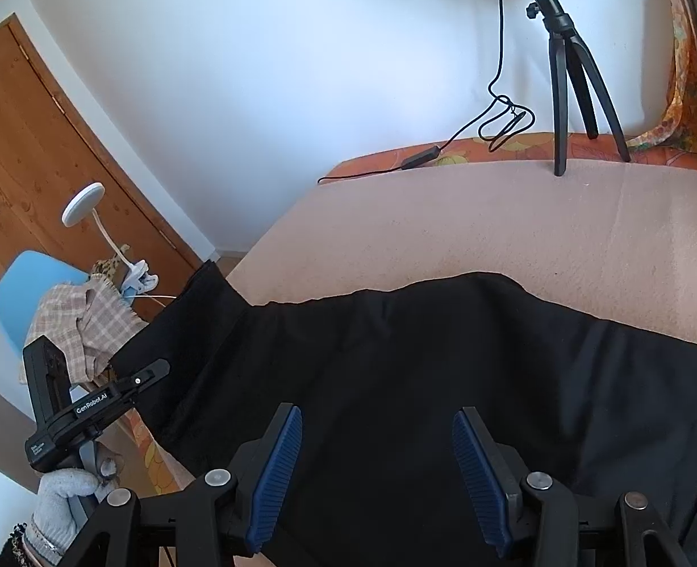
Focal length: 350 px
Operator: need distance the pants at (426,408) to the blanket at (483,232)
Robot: about 18.7 centimeters
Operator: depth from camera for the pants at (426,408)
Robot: about 21.1 centimeters
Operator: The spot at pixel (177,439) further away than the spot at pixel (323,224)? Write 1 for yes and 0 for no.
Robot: 0
